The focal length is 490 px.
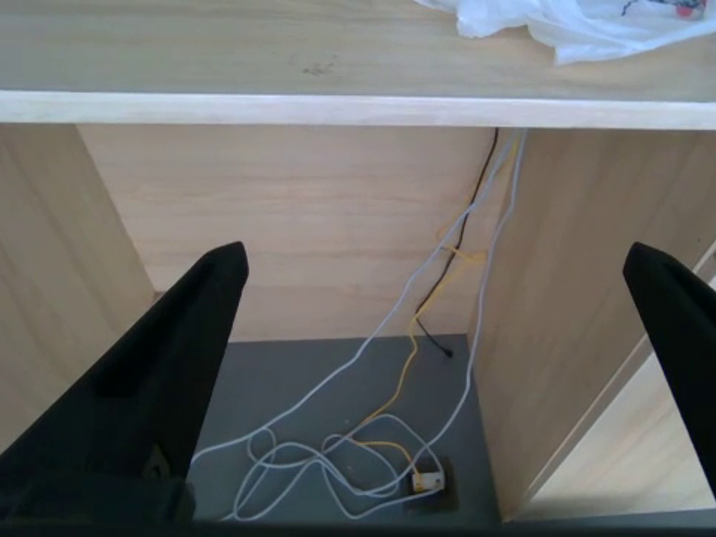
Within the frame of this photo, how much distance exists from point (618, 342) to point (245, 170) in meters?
0.681

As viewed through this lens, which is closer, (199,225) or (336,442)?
(199,225)

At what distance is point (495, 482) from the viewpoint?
104.0cm

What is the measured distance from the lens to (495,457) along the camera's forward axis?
1.036 m

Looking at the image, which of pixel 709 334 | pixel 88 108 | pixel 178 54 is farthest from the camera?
pixel 178 54

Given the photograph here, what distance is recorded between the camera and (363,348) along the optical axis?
1266mm

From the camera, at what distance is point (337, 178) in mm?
932

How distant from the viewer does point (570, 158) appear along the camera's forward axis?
0.665 m

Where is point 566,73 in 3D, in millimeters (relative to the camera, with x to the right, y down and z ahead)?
(127, -119, 293)

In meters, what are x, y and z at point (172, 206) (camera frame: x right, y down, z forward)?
(-0.349, -0.118, 0.983)

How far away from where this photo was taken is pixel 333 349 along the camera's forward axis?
1275 mm

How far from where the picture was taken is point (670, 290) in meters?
0.105

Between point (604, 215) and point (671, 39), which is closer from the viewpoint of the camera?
point (671, 39)

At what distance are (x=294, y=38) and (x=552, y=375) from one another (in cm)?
61.9

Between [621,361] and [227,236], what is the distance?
2.537 feet

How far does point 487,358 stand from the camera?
3.548 feet

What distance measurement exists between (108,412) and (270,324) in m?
1.189

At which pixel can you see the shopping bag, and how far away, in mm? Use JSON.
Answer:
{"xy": [583, 23], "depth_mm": 295}

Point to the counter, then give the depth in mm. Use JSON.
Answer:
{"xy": [225, 67], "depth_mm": 296}
